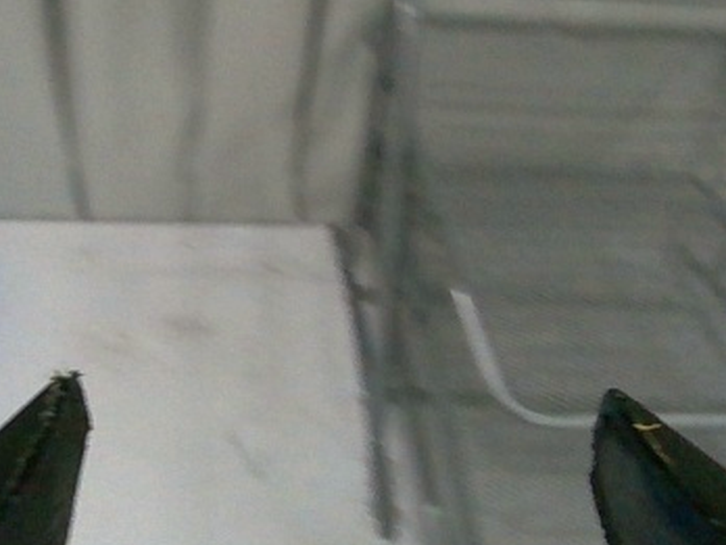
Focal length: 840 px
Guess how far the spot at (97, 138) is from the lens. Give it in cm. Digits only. 58.0
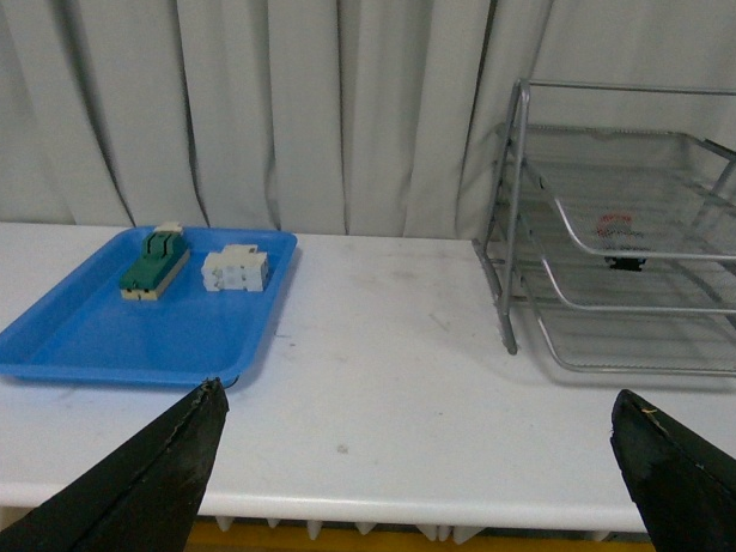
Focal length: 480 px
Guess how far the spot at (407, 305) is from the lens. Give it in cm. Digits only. 59.8
